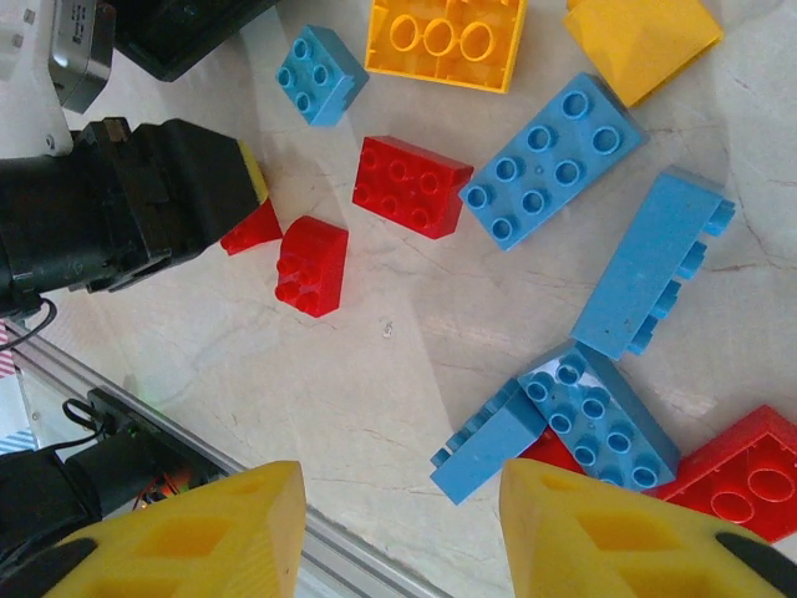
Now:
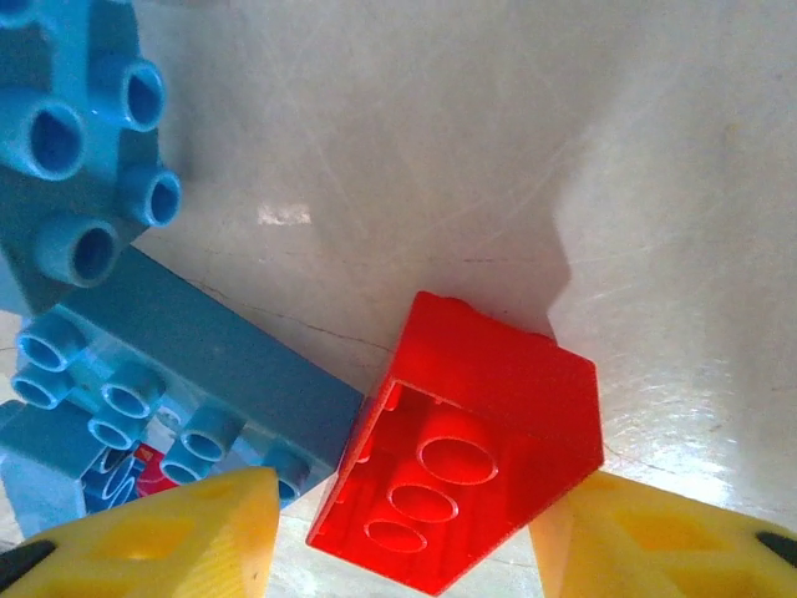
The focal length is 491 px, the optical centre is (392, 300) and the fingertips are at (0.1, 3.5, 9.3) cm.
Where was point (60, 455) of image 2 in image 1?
[531, 423]
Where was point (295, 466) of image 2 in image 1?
[654, 465]
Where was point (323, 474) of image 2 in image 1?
[668, 475]
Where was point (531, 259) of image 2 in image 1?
out of view
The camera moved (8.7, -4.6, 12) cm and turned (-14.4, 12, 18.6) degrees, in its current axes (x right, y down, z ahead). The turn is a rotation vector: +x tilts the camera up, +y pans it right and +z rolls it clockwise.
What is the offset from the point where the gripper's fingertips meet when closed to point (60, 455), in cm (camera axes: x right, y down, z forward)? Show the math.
Same point in image 1: (531, 423)
Lens distortion: small
With the camera's turn undone = (531, 423) rotated by (14.4, -12, -18.6) degrees = (435, 265)
Disparity in x = 435 − 60 = 375 px
Pixels from centre = 435 − 392 = 43 px
Depth = (focal length × move right − pixels from centre × move ahead) / disparity = (491 × 8.7 − 43 × 12) / 375 = (4271.7 − 516) / 375 = 3755.7 / 375 = 10.0 cm
Right of the camera = (x − centre x) × depth / focal length = (60 − 392) × 10.0 / 491 = -6.8 cm
Down from the camera = (y − centre y) × depth / focal length = (455 − 300) × 10.0 / 491 = 3.2 cm
Offset = (right, down, depth) − fingertips = (-6.8, 3.2, 10.0) − (0.1, 3.5, 9.3) = (-6.9, -0.3, 0.7) cm
Would closing now pinch that exact spot? no
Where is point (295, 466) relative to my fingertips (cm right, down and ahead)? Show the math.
Same point in image 1: (654, 465)
Lens distortion: small
With the camera's turn undone = (654, 465) rotated by (14.4, -12, -18.6) degrees = (544, 264)
Disparity in x = 544 − 295 = 249 px
Pixels from centre = 544 − 392 = 152 px
Depth = (focal length × move right − pixels from centre × move ahead) / disparity = (491 × 8.7 − 152 × 12) / 249 = (4271.7 − 1824) / 249 = 2447.7 / 249 = 9.8 cm
Right of the camera = (x − centre x) × depth / focal length = (295 − 392) × 9.8 / 491 = -1.9 cm
Down from the camera = (y − centre y) × depth / focal length = (466 − 300) × 9.8 / 491 = 3.3 cm
Offset = (right, down, depth) − fingertips = (-1.9, 3.3, 9.8) − (0.1, 3.5, 9.3) = (-2.0, -0.2, 0.5) cm
Would closing now pinch that exact spot? maybe
